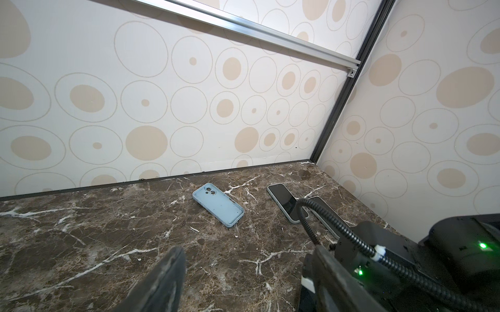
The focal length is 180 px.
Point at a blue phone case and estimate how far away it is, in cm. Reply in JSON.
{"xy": [209, 196], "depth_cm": 51.6}
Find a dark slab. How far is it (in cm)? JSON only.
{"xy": [84, 242], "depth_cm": 34.6}
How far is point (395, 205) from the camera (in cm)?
65.3
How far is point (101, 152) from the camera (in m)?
0.455
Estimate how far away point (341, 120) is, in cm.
81.2
